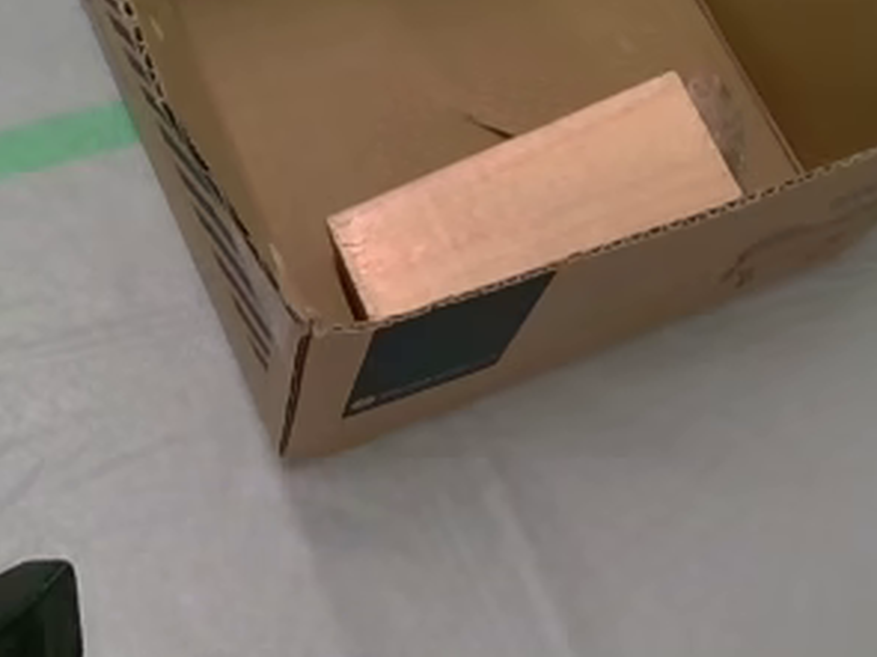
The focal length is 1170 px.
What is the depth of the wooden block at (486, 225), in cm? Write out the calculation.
Real span ≈ 12.2 cm
Endpoints: (347, 284), (710, 133)
Span in pixels = √((710 − 347)² + (284 − 133)²) = 393 px
Depth = focal length × real span / span in pixels = 1170 × 12.2 / 393 = 36.3 cm
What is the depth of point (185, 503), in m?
0.350
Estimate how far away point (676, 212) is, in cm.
35.6
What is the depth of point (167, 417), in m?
0.358
